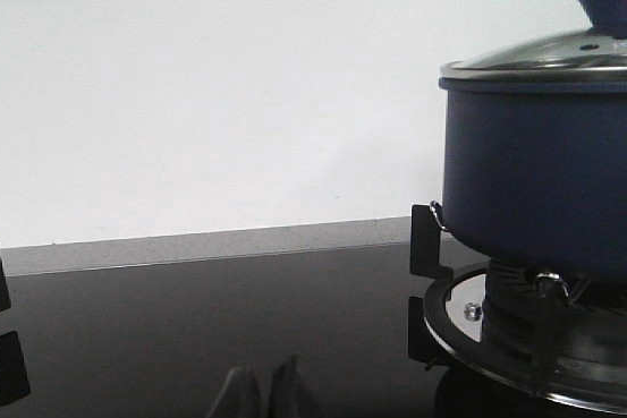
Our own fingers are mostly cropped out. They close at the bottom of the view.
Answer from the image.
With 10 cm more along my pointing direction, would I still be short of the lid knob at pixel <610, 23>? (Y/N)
Y
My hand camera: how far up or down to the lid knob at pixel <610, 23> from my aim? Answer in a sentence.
In the wrist camera image, the vertical offset of the lid knob at pixel <610, 23> from the gripper's pointing line is 7.9 cm up.
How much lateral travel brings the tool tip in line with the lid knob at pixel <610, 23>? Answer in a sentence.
The left/right displacement of the lid knob at pixel <610, 23> relative to the tool tip is 16.9 cm right.
